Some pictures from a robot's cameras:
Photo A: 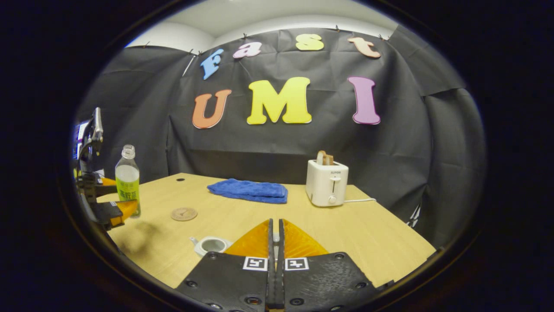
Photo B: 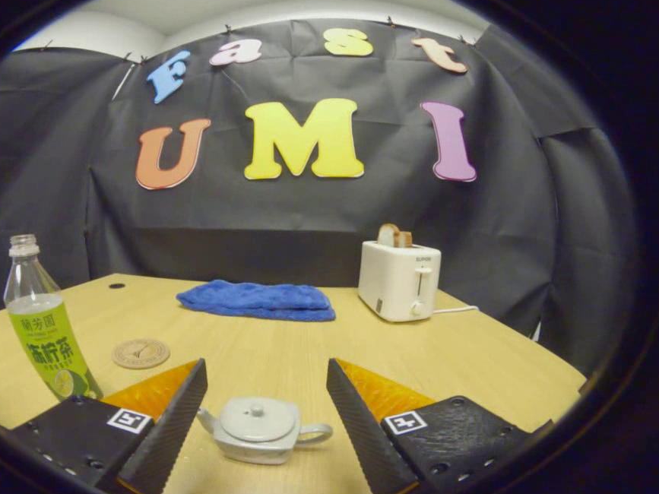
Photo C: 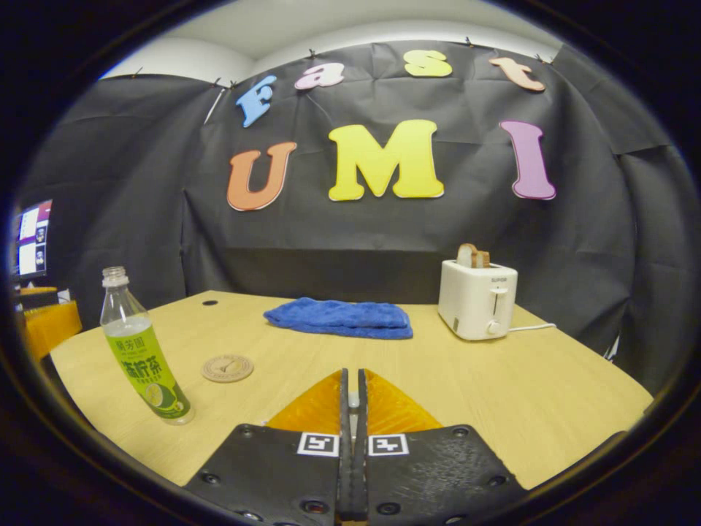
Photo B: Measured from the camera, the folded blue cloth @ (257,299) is 53.4 centimetres away.
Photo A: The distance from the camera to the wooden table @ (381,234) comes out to 23.8 centimetres.
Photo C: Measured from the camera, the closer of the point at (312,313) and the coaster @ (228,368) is the coaster @ (228,368).
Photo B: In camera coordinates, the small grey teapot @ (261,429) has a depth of 11.5 centimetres.
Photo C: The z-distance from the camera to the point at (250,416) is 21.0 centimetres.
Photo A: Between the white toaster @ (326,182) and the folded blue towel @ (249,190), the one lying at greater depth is the folded blue towel.
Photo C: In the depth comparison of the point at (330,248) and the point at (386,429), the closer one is the point at (386,429).
